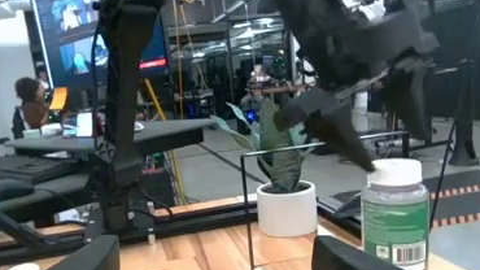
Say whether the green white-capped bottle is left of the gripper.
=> No.
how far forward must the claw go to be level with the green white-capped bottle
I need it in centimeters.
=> 27.9 cm.
